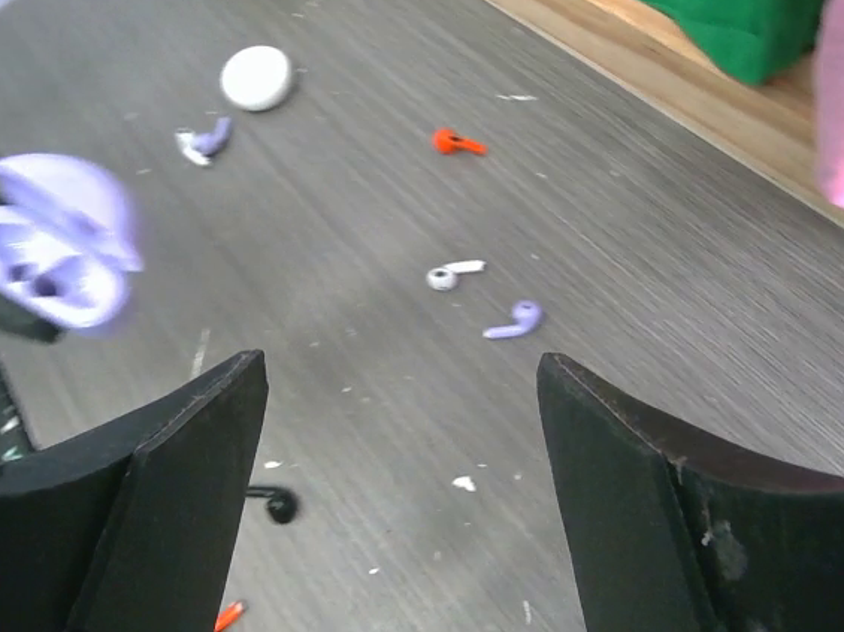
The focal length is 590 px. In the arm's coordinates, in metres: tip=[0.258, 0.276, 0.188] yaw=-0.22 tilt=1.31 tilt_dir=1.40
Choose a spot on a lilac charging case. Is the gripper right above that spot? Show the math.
Lilac charging case: at (56, 250)
Going straight down, the gripper lands at: (467, 467)
Gap right in the image ~ -0.093 m
Gap up in the image ~ 0.032 m
Image right, in the arm's axes = (cos(yaw), sin(yaw)) = (cos(-0.22), sin(-0.22)) = (0.976, -0.218)
Image up, in the arm's axes = (-sin(yaw), cos(yaw)) = (0.218, 0.976)
Move = gap right * image right + gap up * image up = -0.093 * (0.976, -0.218) + 0.032 * (0.218, 0.976) = (-0.084, 0.052) m
Goal = tip + move = (0.258, 0.276) + (-0.084, 0.052) = (0.174, 0.328) m
Distance to move = sqrt((-0.084)**2 + 0.052**2) = 0.099 m
Lined up (within 0.02 m)? 0.099 >= 0.02, so no
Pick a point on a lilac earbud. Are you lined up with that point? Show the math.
Lilac earbud: at (528, 314)
Going straight down, the gripper lands at: (467, 467)
Gap right in the image ~ 0.036 m
Gap up in the image ~ 0.076 m
Image right, in the arm's axes = (cos(yaw), sin(yaw)) = (cos(-0.22), sin(-0.22)) = (0.976, -0.218)
Image up, in the arm's axes = (-sin(yaw), cos(yaw)) = (0.218, 0.976)
Move = gap right * image right + gap up * image up = 0.036 * (0.976, -0.218) + 0.076 * (0.218, 0.976) = (0.052, 0.066) m
Goal = tip + move = (0.258, 0.276) + (0.052, 0.066) = (0.310, 0.342) m
Distance to move = sqrt(0.052**2 + 0.066**2) = 0.084 m
Lined up (within 0.02 m)? 0.084 >= 0.02, so no
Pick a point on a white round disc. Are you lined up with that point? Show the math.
White round disc: at (259, 72)
Going straight down, the gripper lands at: (467, 467)
Gap right in the image ~ -0.130 m
Gap up in the image ~ 0.266 m
Image right, in the arm's axes = (cos(yaw), sin(yaw)) = (cos(-0.22), sin(-0.22)) = (0.976, -0.218)
Image up, in the arm's axes = (-sin(yaw), cos(yaw)) = (0.218, 0.976)
Move = gap right * image right + gap up * image up = -0.130 * (0.976, -0.218) + 0.266 * (0.218, 0.976) = (-0.069, 0.288) m
Goal = tip + move = (0.258, 0.276) + (-0.069, 0.288) = (0.189, 0.564) m
Distance to move = sqrt((-0.069)**2 + 0.288**2) = 0.296 m
Lined up (within 0.02 m)? 0.296 >= 0.02, so no
